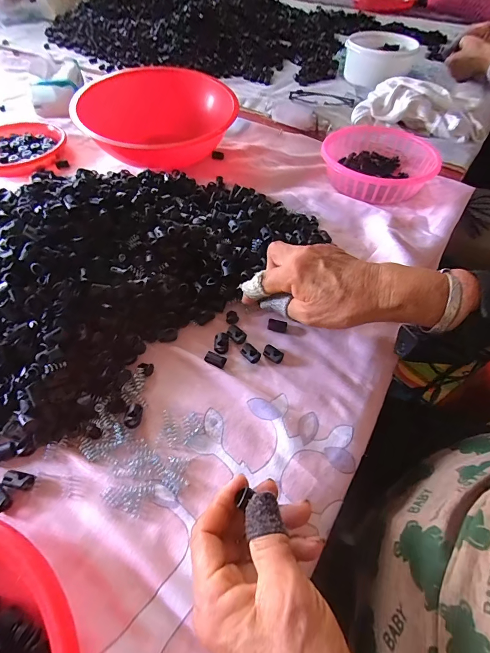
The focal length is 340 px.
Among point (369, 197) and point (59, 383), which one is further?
point (369, 197)

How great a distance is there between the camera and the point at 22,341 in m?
0.285

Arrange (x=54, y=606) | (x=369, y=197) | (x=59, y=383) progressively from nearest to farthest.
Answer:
(x=54, y=606)
(x=59, y=383)
(x=369, y=197)

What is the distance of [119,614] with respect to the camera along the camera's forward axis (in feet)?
0.697

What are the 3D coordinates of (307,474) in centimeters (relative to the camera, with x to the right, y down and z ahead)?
(5.0, 11.7, 26.7)

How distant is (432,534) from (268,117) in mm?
741

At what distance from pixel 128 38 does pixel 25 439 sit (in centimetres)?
107.0

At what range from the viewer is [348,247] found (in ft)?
1.451

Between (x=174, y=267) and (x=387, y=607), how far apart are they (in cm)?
34.0

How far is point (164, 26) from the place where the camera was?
0.871 metres

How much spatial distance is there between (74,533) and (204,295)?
22.7 cm

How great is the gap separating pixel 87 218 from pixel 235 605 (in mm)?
358

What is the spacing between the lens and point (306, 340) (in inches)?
13.68

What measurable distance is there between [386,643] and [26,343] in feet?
1.147

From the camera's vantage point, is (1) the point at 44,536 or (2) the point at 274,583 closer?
(2) the point at 274,583

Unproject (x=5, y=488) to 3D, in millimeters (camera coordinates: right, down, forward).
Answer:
(-178, 121, 250)

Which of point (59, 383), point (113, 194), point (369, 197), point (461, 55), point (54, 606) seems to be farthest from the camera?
point (461, 55)

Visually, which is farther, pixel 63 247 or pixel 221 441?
pixel 63 247

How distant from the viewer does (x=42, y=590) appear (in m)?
0.200

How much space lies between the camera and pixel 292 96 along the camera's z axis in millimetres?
733

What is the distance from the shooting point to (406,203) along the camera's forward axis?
19.94 inches

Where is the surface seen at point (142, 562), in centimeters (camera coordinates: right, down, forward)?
(-6.8, 15.8, 22.6)

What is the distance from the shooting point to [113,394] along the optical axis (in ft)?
0.962
